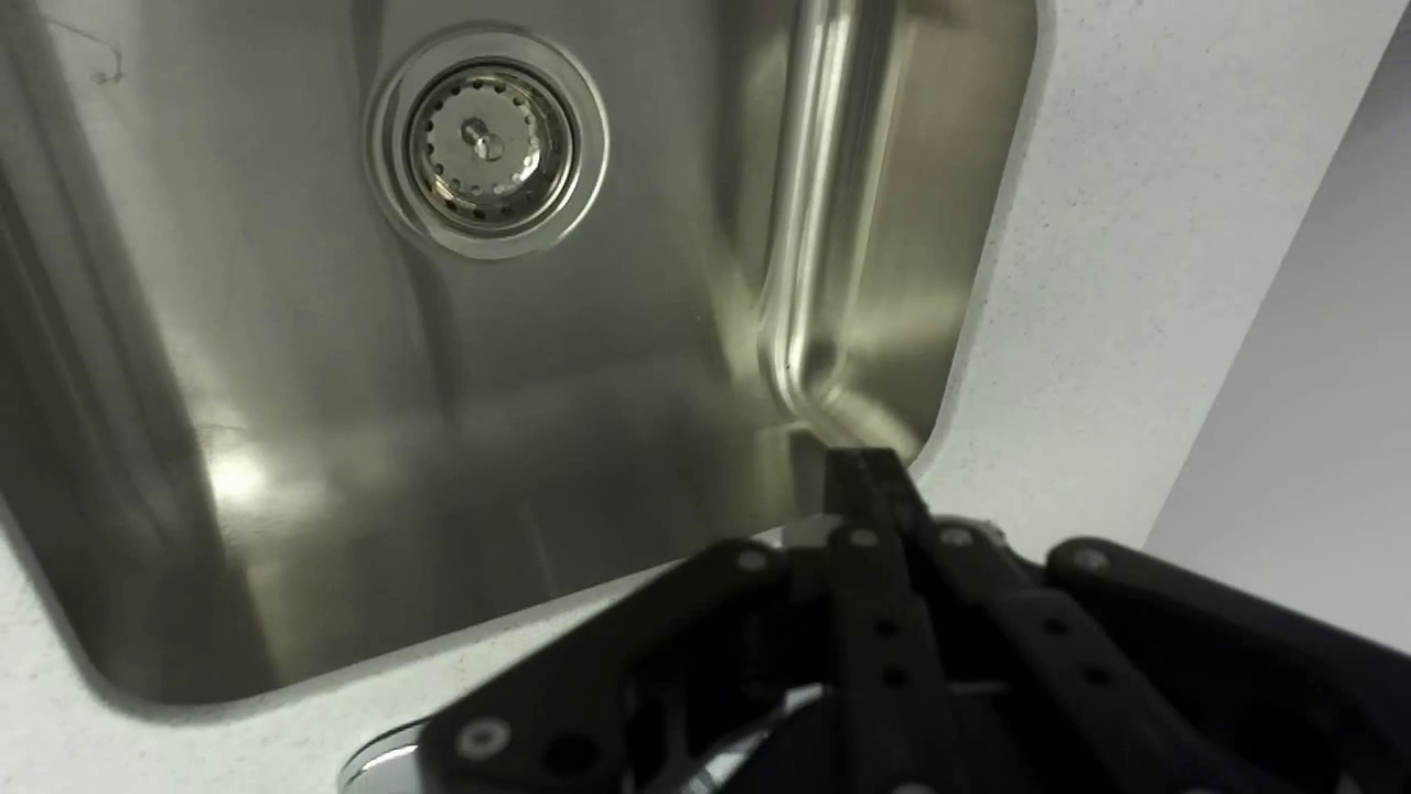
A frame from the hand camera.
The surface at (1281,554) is 6.8 cm above the counter.
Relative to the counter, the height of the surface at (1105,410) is 0.0 cm.
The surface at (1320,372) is 2.7 cm above the counter.
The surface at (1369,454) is 7.6 cm above the counter.
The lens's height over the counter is 24.9 cm.
